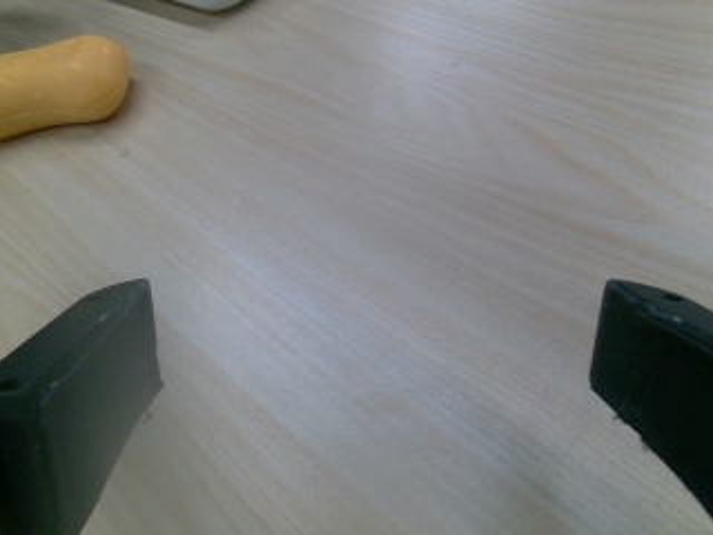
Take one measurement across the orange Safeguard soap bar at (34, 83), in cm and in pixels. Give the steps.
Actual size ≈ 3.6 cm
Edge pixels: (28, 51), (43, 127)
Apparent size = √((43 - 28)² + (127 - 51)²) = 77 px
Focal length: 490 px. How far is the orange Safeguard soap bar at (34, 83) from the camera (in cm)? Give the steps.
Distance = focal length · actual size / apparent size = 490 · 3.6 / 77 = 22.9 cm
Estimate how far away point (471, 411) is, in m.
0.136
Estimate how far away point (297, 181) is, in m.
0.196
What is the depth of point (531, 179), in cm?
17.8
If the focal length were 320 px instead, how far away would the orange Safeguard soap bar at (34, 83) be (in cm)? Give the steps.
Distance = focal length · actual size / apparent size = 320 · 3.6 / 77 = 15.0 cm
